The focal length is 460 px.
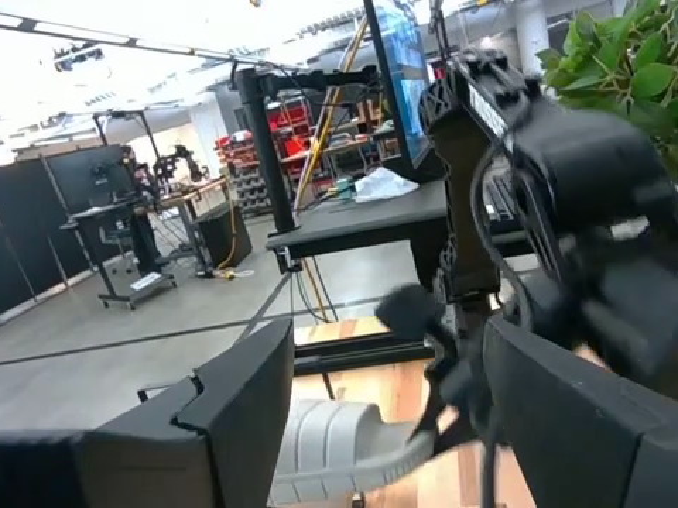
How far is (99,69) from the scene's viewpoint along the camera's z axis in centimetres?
471.2

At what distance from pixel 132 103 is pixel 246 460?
554.1 cm

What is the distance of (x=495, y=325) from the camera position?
0.329ft

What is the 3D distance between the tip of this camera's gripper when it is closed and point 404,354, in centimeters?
63.6

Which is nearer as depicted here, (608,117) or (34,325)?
(608,117)

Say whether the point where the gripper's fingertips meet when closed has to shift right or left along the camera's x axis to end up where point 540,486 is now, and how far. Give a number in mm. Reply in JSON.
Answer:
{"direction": "right", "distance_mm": 24}

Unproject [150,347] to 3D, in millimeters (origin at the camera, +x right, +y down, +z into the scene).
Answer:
(-1359, 678, 3313)

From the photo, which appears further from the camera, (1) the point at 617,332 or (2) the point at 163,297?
(2) the point at 163,297

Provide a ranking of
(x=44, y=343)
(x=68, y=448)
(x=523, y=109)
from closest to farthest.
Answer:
1. (x=68, y=448)
2. (x=523, y=109)
3. (x=44, y=343)

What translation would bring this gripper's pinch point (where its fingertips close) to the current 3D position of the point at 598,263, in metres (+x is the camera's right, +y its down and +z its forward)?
(0.128, -0.015, 0.134)

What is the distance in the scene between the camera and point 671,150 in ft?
1.414

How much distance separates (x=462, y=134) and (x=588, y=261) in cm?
21.4

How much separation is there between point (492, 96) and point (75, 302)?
18.212ft

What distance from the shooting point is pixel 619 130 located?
25.6 cm

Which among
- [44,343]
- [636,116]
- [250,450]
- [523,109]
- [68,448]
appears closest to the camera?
[68,448]

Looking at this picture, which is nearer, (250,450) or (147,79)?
(250,450)

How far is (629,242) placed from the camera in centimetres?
24.5

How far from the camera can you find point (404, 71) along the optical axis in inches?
42.48

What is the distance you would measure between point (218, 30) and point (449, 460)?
15.681 feet

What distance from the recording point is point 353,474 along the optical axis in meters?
0.334

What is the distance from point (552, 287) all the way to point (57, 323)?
509.3 cm

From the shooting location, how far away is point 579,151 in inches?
9.84

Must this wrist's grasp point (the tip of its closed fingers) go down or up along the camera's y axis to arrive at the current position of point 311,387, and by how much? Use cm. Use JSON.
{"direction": "down", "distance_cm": 19.3}

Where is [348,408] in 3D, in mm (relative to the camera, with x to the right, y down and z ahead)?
(8, 125, 368)

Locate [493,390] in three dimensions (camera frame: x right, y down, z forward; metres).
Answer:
(0.034, 0.030, 0.099)

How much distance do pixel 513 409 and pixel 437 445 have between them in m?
0.276

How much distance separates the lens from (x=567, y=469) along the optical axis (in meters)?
0.072
